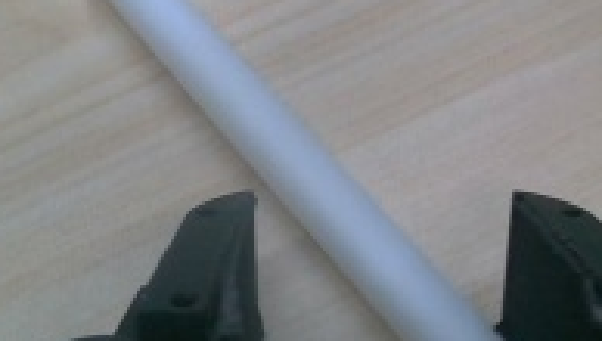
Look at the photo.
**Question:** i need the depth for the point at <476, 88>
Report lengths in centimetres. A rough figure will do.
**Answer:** ~14 centimetres

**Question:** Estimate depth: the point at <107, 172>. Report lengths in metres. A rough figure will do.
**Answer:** ~0.13 metres

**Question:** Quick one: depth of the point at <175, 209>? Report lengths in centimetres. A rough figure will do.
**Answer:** ~13 centimetres

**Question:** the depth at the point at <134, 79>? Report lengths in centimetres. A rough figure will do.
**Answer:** ~14 centimetres

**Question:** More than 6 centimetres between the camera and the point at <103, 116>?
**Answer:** yes

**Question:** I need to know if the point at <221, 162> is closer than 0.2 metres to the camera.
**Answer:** yes

